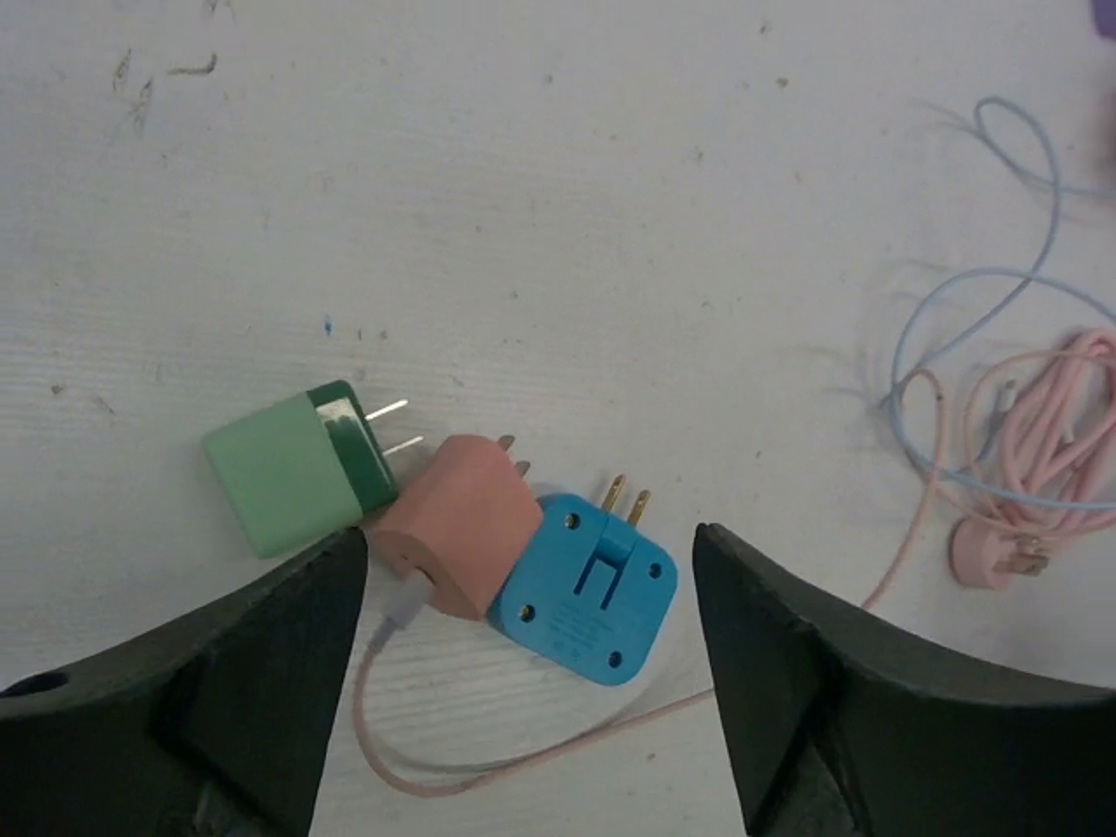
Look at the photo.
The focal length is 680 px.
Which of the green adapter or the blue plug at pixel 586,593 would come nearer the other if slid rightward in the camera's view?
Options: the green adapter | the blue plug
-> the green adapter
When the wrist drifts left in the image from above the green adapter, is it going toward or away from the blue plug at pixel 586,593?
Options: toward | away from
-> away from
